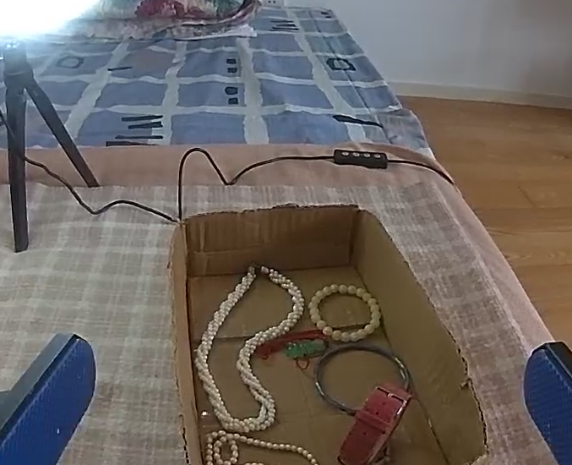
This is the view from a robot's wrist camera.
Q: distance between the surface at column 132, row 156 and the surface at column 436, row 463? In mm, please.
504 mm
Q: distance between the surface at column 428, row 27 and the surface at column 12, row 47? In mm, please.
1534 mm
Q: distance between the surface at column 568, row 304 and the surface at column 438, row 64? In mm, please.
1104 mm
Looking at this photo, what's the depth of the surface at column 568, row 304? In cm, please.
92.6 cm
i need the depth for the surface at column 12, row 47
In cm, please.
43.5 cm
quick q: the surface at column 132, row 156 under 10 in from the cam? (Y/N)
N
